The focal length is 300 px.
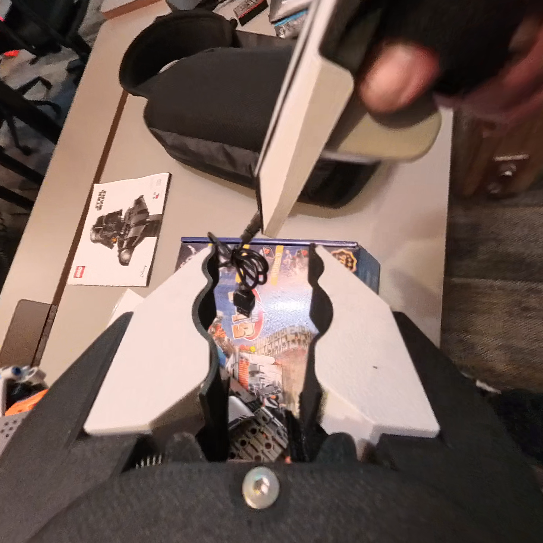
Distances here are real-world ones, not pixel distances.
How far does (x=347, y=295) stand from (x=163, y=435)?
0.066m

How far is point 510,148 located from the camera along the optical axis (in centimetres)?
82.5

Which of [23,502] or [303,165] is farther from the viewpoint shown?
[303,165]

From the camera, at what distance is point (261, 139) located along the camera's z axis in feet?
1.151

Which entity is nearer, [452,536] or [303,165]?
[452,536]

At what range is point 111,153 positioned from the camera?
58.2 cm

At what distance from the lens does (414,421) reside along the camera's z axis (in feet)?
0.207

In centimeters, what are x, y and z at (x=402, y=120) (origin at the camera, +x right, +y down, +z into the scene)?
(4.8, -5.6, 11.4)

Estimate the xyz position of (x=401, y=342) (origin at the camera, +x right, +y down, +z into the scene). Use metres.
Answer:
(0.035, 0.019, 0.082)

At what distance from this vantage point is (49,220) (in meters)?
0.590

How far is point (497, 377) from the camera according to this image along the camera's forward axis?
88.6cm

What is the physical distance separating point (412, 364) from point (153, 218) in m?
0.484

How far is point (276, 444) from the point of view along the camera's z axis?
23.6 centimetres

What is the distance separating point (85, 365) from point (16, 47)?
2217 mm

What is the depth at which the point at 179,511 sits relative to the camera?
0.045m

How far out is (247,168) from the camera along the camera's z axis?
0.381 metres

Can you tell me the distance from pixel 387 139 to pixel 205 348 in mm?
100

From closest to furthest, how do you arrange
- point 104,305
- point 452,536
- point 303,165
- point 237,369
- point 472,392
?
point 452,536 < point 472,392 < point 303,165 < point 237,369 < point 104,305

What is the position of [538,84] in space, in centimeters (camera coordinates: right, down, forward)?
(10.2, -7.2, 12.1)

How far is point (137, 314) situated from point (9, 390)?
144 millimetres

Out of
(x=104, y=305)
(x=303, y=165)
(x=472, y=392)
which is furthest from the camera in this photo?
(x=104, y=305)

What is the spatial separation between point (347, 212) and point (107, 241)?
400 mm

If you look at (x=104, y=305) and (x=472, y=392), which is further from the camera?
(x=104, y=305)
